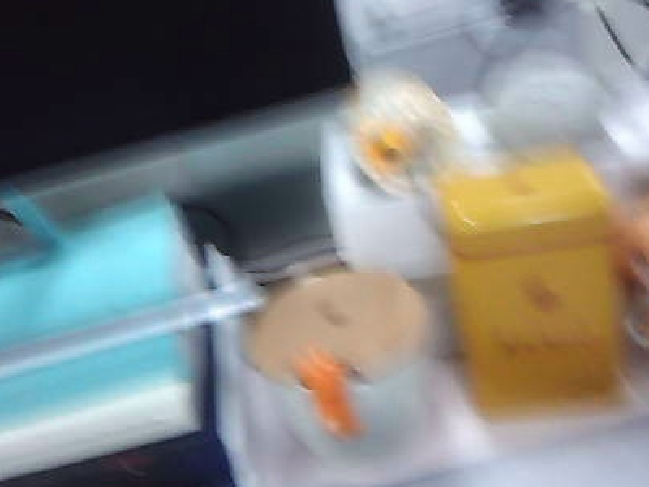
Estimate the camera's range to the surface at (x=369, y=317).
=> 41.8 centimeters
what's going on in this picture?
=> it's a very blurry view of a cluttered surface with a yellow tin, a round tan-topped thing with something orange on it, and a teal and white box-like object on the left.
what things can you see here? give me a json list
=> ["yellow tin", "round pot-like thing with a tan top", "small orange object", "teal and white box-like object", "long pale bar", "white box-like object", "large black area"]
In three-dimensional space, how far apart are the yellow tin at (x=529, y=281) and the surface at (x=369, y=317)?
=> 8.9 centimeters
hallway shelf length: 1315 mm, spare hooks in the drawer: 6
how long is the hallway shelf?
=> 1315 mm
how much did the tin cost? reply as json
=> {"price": null, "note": "can't tell the price from a photo"}
